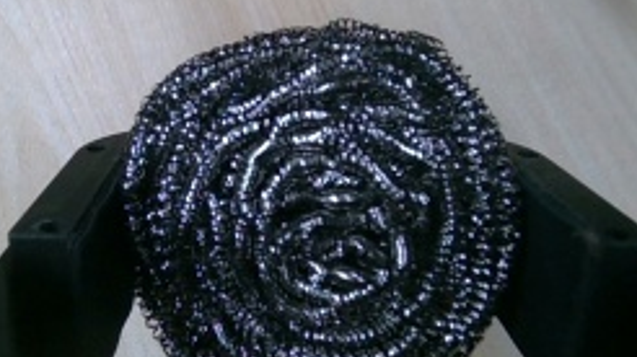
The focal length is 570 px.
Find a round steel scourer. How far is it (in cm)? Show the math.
Pixel: (319, 187)
Endpoints: (139, 244), (517, 196)
Span in pixels = √((517 − 139)² + (244 − 196)²) = 381 px
Real span ≈ 4.5 cm
Depth = focal length × real span ÷ span in pixels = 570 × 4.5 ÷ 381 = 6.7 cm
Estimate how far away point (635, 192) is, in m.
0.14
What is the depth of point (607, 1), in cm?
14.2
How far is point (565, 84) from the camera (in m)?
0.14
